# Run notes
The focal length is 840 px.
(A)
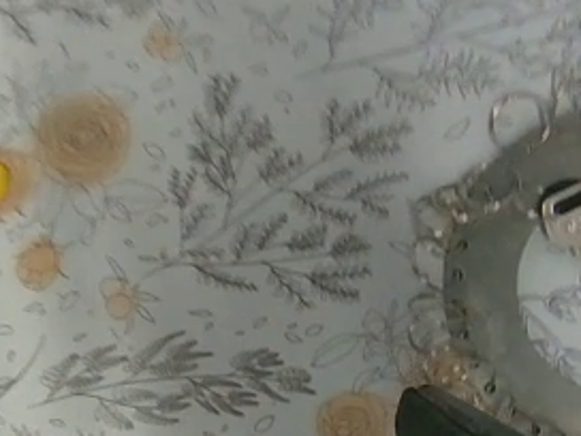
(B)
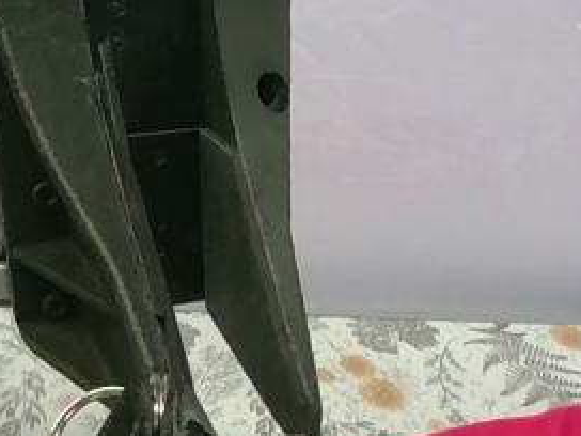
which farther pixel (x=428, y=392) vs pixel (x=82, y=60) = pixel (x=428, y=392)
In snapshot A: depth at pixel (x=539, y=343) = 33.6 centimetres
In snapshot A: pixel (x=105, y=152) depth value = 34.5 centimetres
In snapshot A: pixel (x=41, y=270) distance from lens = 33.8 centimetres
